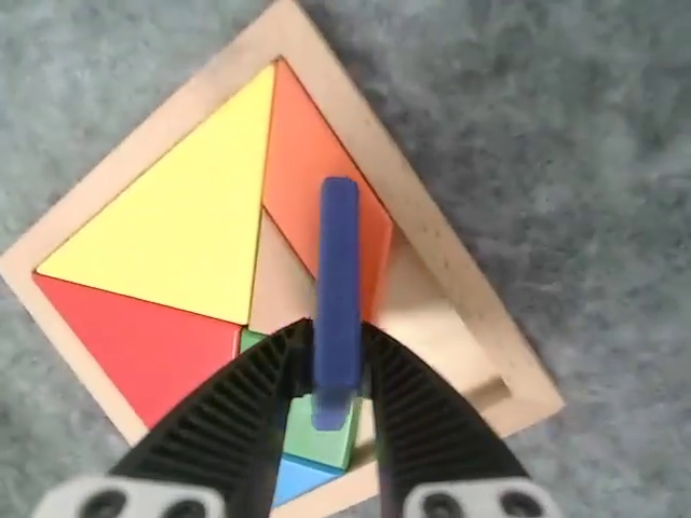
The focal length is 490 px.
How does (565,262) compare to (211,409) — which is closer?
(211,409)

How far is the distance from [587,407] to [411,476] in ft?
0.23

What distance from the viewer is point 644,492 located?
132 millimetres

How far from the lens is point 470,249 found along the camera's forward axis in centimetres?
12.7

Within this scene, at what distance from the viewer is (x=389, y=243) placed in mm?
122

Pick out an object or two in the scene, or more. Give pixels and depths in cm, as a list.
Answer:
- orange triangle [302, 162]: 12.1 cm
- large red triangle [140, 335]: 14.4 cm
- square wooden tray [442, 253]: 12.0 cm
- large yellow triangle [185, 227]: 13.1 cm

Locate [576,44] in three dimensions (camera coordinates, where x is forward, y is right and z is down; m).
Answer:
(0.110, 0.050, -0.049)

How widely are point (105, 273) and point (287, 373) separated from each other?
0.07 m

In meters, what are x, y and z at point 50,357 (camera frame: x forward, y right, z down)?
(0.166, -0.104, 0.033)

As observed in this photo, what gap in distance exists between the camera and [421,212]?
0.12 meters

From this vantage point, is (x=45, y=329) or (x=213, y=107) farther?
(x=45, y=329)

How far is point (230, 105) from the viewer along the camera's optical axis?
0.12m

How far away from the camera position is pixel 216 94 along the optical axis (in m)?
0.12

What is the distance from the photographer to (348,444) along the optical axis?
138mm

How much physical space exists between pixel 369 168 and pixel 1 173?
12.0cm

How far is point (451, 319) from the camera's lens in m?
0.13

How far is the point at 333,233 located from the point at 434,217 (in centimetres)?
2.6
